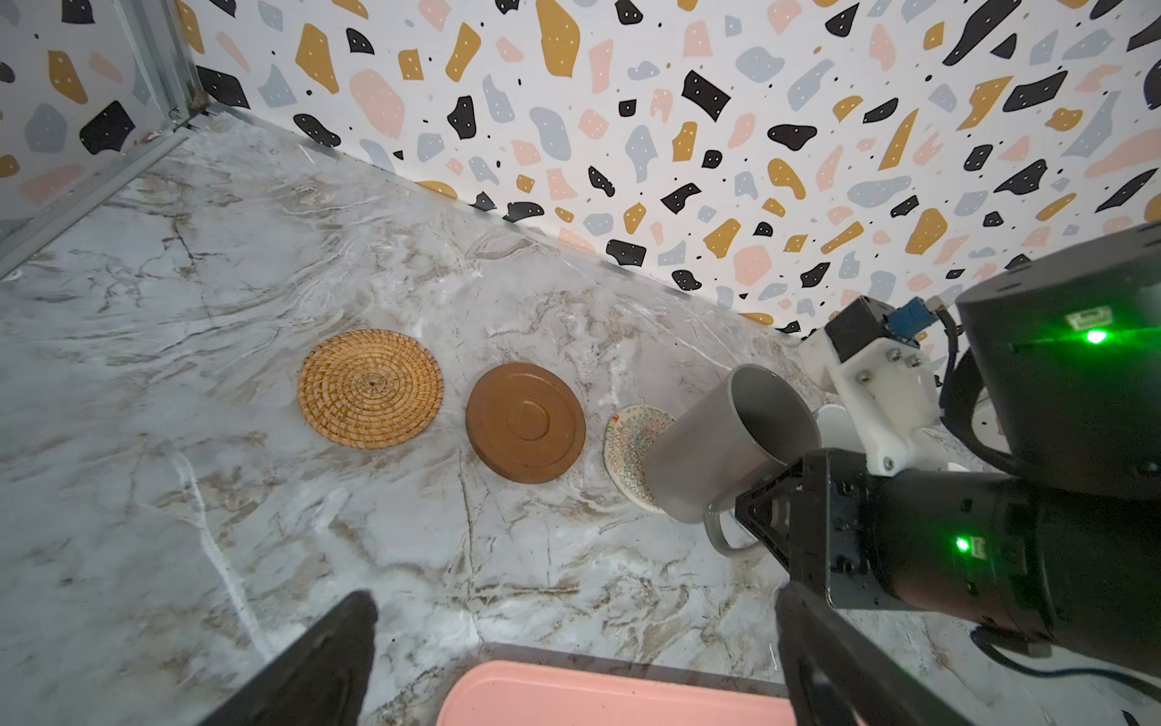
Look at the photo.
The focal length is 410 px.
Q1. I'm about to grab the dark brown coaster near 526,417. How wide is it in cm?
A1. 10.7 centimeters

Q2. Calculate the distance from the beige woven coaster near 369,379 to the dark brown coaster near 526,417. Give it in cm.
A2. 13.4 centimeters

